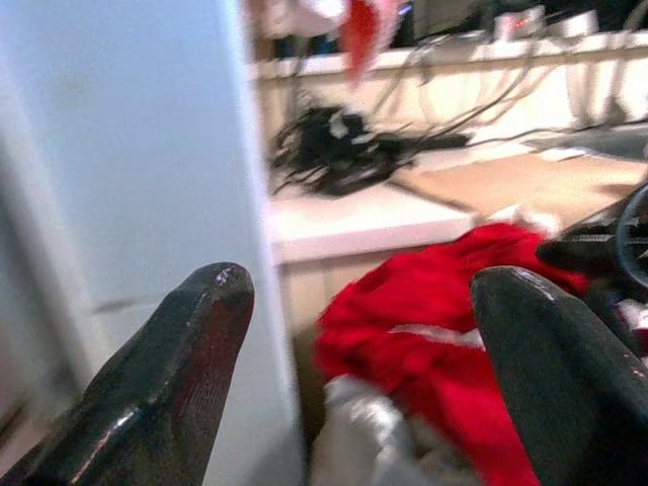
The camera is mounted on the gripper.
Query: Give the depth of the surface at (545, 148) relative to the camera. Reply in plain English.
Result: About 34.3 inches from the camera.
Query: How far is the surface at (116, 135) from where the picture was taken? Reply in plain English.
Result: I'd say 9.5 inches.
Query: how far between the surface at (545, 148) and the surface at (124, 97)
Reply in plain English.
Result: My estimate is 34.7 inches.
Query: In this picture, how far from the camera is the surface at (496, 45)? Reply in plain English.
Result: About 35.4 inches from the camera.
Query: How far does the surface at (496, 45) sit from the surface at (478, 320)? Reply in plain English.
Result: Straight line: 39.2 inches.
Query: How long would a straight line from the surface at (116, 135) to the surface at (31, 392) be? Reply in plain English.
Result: Approximately 7.7 inches.
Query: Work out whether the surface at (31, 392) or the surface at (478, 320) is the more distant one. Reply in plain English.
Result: It's the surface at (31, 392).
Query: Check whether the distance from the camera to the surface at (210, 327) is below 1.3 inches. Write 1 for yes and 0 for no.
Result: 0
